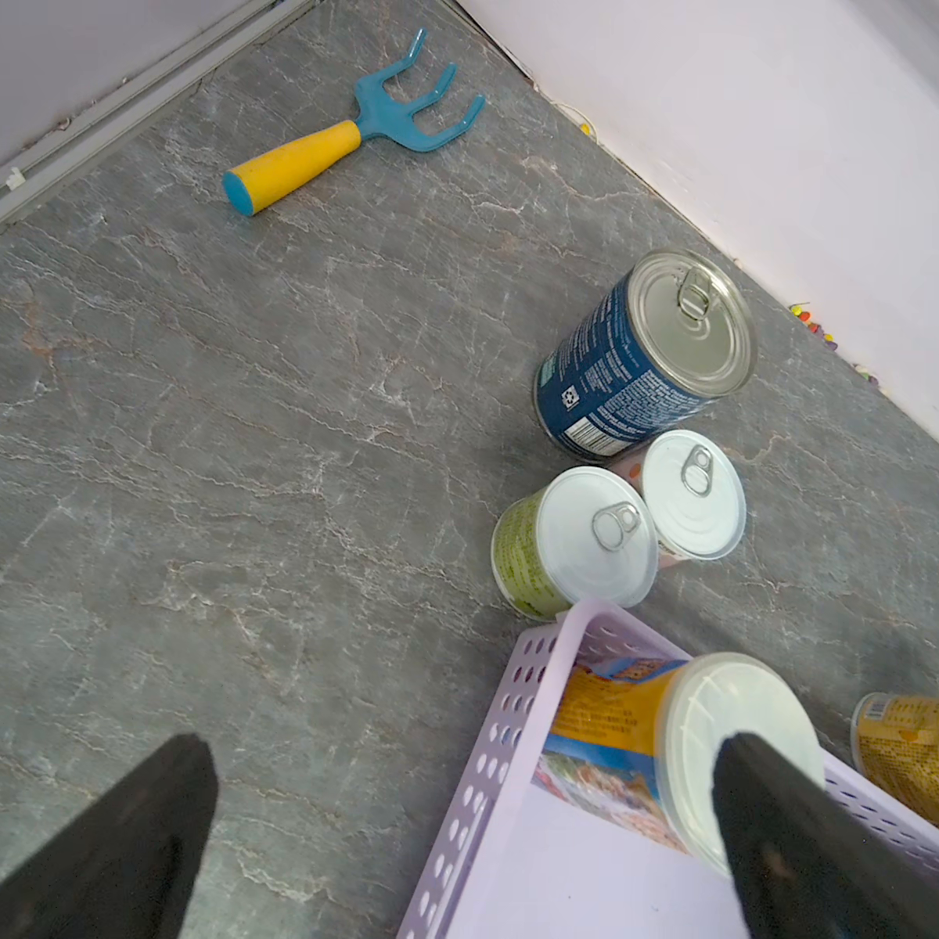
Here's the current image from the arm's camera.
Say the depth of the basket at (534, 868). Report lengths in centimeters. Number only.
28.2

Compute the x-y correction (end-effector frame, no approach) needed to point the gripper at the tall can at (660, 354). Report lengths in centimeters. Number only. Use signs: + is right and up.
[10.6, 1.2]

my fingertips and the pale-lidded can at (576, 539): how far apart, in centimeters? Number only.
19.5

What left-right and up-down translation of the end effector aligns it with the basket at (534, 868), leaving depth alone, in centimeters? Number only. Use signs: + is right and up.
[4.3, -22.1]

